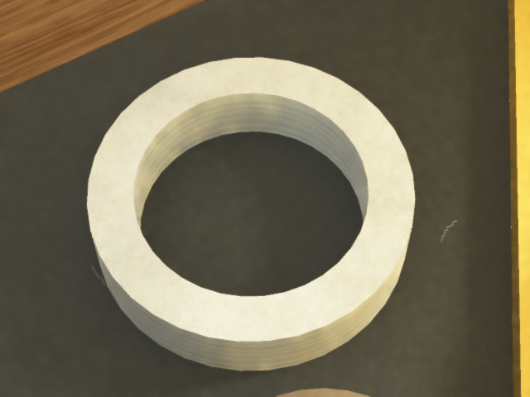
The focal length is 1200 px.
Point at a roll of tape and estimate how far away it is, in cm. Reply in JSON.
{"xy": [235, 109], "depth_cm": 41.4}
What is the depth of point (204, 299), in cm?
36.8
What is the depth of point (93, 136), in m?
0.426
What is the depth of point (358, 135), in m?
0.398
